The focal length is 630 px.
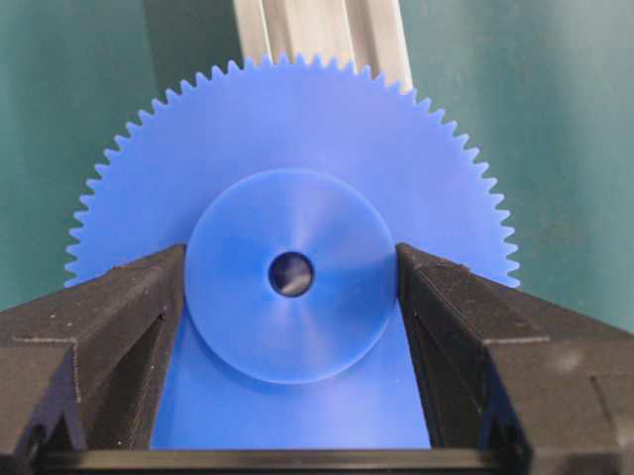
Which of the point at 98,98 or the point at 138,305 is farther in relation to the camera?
the point at 98,98

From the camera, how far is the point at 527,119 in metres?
0.250

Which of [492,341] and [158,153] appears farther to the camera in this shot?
[158,153]

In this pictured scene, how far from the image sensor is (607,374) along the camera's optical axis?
90mm

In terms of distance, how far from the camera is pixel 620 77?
0.799ft

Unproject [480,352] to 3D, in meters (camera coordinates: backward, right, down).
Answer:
(-0.098, 0.027, 0.019)

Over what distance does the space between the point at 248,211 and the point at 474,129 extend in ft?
0.427

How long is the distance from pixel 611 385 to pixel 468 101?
0.183 metres

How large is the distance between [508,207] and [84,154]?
0.612 feet

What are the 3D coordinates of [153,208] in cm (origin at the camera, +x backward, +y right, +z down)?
(-16.7, -4.0, -0.7)

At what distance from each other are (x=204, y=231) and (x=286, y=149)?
31 millimetres

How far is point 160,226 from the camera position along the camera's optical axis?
0.168m

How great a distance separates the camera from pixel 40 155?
0.957 feet

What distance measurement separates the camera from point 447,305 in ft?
0.392

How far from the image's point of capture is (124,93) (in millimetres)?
286

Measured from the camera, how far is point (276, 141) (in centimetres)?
16.7

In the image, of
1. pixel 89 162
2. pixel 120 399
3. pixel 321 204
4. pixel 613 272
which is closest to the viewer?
pixel 120 399

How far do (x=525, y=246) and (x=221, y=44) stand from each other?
155mm

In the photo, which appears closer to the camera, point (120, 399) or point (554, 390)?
point (554, 390)

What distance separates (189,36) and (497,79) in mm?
134

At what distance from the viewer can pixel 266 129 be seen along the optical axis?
16.7 cm

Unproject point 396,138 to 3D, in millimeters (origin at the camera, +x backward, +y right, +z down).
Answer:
(-167, 24, -25)

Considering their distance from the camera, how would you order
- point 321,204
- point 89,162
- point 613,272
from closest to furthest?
point 321,204
point 613,272
point 89,162
